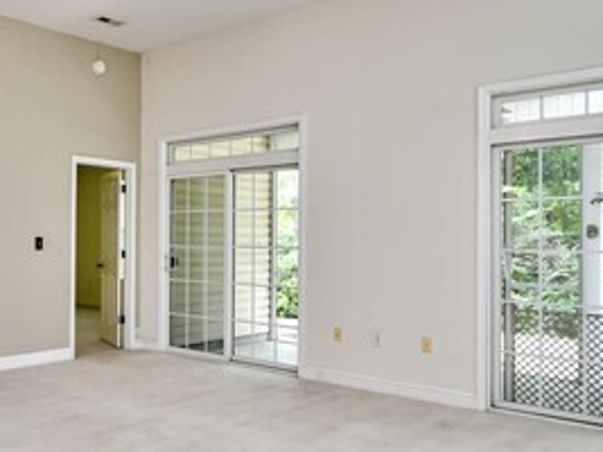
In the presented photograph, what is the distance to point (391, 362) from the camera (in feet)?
17.8

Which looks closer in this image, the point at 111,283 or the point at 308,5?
the point at 308,5

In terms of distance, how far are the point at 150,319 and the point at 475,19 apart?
4.20 meters

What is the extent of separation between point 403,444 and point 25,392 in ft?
9.22

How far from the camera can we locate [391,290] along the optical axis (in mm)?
5442

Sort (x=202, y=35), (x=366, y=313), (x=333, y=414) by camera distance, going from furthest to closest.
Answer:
(x=202, y=35) > (x=366, y=313) > (x=333, y=414)

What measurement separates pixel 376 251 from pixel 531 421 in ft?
5.30

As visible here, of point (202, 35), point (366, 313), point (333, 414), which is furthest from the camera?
point (202, 35)

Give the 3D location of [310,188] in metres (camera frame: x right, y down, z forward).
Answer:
(0.04, -0.32, 5.89)

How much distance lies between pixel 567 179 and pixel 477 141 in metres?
0.63

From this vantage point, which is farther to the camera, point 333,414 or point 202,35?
point 202,35

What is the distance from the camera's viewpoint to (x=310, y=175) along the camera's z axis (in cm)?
590

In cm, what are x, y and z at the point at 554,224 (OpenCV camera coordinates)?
(166, 0, 498)

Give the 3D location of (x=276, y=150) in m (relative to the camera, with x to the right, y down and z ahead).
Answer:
(-0.27, -0.70, 6.25)

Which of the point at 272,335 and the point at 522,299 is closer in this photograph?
the point at 522,299

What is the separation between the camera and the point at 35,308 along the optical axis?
5923mm

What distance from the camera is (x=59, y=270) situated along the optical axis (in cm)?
616

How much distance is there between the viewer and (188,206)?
6.88 m

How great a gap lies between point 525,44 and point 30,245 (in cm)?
437

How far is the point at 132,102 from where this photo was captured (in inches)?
278

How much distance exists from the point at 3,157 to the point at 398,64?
3507mm

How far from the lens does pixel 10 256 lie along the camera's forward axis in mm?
5715

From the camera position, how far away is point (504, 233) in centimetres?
515
